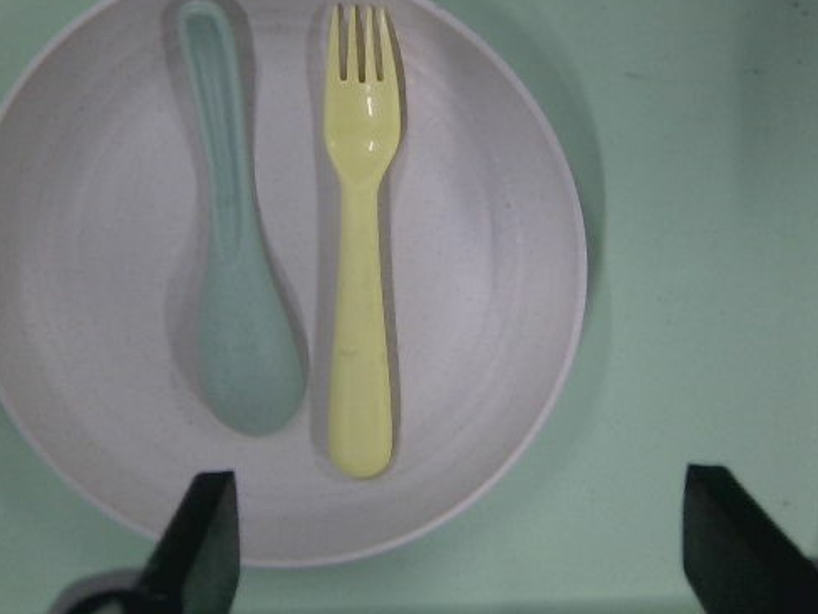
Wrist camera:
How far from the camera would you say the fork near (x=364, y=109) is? 257mm
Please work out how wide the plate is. 200mm
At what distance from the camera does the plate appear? 268mm
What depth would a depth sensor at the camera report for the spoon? 272mm
